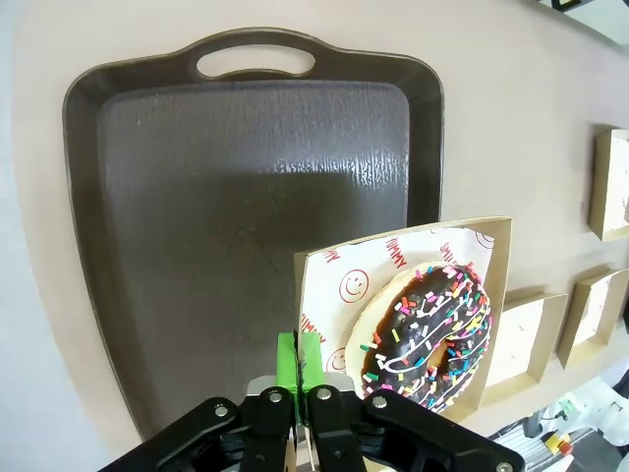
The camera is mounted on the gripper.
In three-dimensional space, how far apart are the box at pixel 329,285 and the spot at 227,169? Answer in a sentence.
The distance of the box at pixel 329,285 from the spot at 227,169 is about 15.2 cm.
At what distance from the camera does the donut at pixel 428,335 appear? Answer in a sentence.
The depth at the donut at pixel 428,335 is 16.2 cm.
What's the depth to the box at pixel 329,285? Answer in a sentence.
The box at pixel 329,285 sits 15.4 cm from the camera.
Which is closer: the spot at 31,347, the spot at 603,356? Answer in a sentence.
The spot at 31,347 and the spot at 603,356 differ in depth, and the closer of them is the spot at 31,347.
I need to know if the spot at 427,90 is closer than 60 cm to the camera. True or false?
True
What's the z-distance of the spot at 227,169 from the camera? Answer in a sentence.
In this image, the depth of the spot at 227,169 is roughly 26.5 cm.
